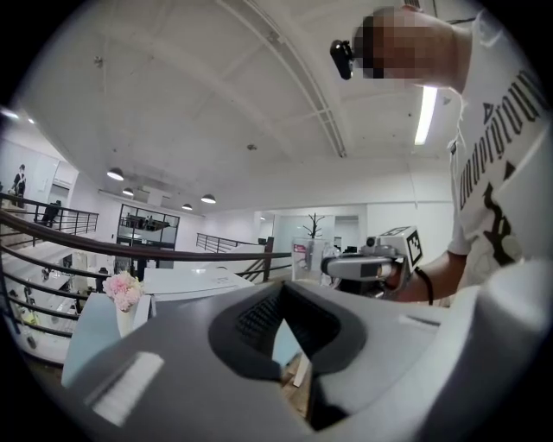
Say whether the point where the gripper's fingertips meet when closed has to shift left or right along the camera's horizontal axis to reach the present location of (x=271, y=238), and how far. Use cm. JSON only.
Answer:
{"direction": "left", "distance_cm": 23.3}

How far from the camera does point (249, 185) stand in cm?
488.4

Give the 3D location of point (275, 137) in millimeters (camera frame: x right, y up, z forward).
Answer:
(-90, 1867, 2740)

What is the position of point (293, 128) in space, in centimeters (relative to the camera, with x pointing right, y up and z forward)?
(31.4, 199.4, 254.3)

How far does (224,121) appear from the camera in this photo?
241.7cm

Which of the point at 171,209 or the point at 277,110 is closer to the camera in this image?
the point at 277,110

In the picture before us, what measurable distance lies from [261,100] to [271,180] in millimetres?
2502

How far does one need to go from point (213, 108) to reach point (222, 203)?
4.450 m

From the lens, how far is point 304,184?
3.515 m

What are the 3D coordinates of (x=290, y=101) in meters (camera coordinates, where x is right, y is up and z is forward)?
(0.211, 2.129, 1.899)

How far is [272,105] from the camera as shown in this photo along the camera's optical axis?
2.033 meters

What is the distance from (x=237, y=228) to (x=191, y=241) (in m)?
3.383

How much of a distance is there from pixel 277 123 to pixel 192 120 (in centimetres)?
201.6

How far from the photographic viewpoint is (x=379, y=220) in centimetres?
234.3

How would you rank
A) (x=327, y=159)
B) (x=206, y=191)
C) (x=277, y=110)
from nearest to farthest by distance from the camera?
(x=277, y=110) < (x=327, y=159) < (x=206, y=191)

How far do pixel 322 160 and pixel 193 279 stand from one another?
12.160 ft

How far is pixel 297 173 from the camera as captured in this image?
3696mm

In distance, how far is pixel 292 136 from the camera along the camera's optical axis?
2.819 m

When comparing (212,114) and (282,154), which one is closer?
(212,114)

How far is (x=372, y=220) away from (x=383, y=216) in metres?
0.237

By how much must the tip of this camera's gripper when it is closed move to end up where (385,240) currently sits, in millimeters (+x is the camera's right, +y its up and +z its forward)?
(185, 13, 87)

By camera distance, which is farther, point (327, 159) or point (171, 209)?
point (171, 209)

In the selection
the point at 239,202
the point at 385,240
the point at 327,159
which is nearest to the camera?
the point at 385,240

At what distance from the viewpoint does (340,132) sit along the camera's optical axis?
2146mm

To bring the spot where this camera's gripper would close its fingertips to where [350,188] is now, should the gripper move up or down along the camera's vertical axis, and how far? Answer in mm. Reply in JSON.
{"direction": "up", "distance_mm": 741}

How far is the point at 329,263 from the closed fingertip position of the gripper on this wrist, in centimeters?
9.9

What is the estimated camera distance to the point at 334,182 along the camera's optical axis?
118.96 inches
